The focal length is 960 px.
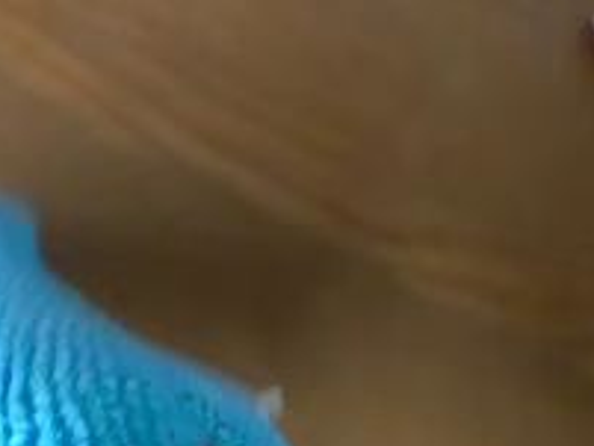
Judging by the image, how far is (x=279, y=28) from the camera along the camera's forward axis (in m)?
0.56

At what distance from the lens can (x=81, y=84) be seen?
51.0 centimetres

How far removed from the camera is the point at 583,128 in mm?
605

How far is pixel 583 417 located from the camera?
55.3cm

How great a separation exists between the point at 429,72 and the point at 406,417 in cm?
20.2

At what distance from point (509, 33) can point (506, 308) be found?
172mm

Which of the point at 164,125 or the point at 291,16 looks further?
the point at 291,16

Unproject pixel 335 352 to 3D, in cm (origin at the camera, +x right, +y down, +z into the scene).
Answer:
(1.8, 6.8, 51.8)

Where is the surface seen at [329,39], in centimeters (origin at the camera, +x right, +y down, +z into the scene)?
(1.7, -10.8, 56.6)

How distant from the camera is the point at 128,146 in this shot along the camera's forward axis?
20.07 inches

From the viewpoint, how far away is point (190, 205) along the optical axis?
513 millimetres

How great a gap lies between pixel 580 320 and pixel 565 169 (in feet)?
0.29

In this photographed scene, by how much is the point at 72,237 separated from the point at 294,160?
13.2cm

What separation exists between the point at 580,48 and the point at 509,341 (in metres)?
0.20

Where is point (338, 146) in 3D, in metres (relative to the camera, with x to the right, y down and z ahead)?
(0.022, -0.044, 0.550)

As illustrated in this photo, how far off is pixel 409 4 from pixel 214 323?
0.23m

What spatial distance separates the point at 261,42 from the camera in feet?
1.81

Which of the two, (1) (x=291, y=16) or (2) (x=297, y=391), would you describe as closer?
(2) (x=297, y=391)

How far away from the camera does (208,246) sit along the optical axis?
510 mm

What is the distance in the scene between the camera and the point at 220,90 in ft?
1.76
